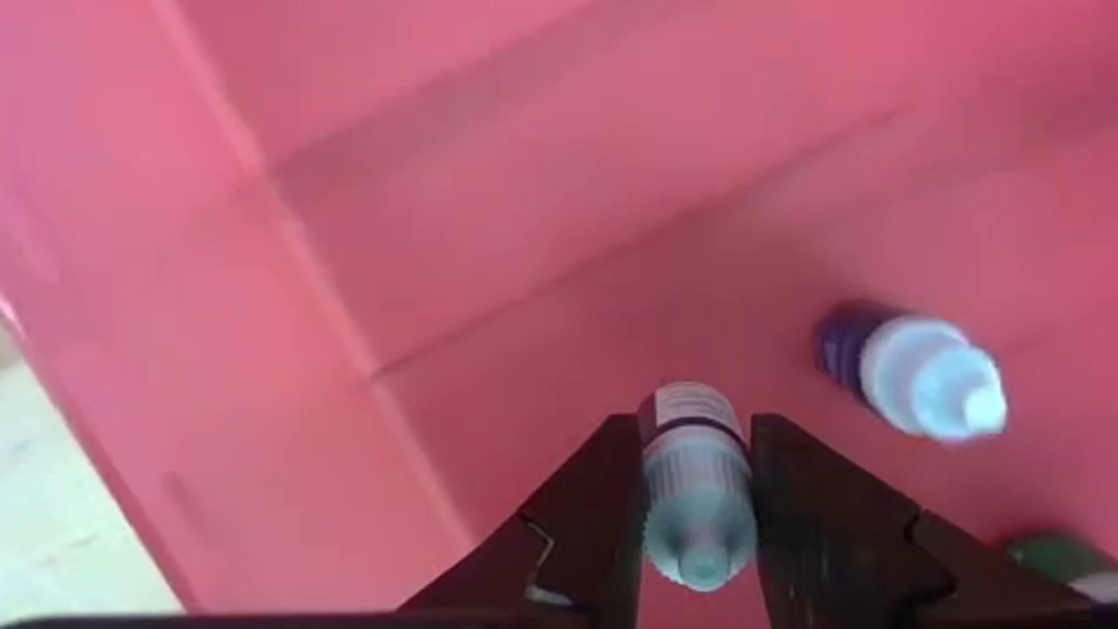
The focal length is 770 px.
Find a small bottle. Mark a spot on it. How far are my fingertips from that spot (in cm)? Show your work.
Where the fingertips would meet: at (711, 459), depth ≈ 10.9 cm
Small bottle: at (900, 356), depth ≈ 11.9 cm
Ahead = object depth - fingertip depth = 11.9 - 10.9 = 1.0 cm
Right of the fingertips ≈ 3.1 cm
Down from the fingertips ≈ -1.4 cm
Total distance = √(ahead² + right² + down²) = √(1.0² + 3.1² + (-1.4)²) = 3.5 cm
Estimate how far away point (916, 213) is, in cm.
15.2
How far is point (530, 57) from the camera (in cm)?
14.4
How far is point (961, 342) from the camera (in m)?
0.116
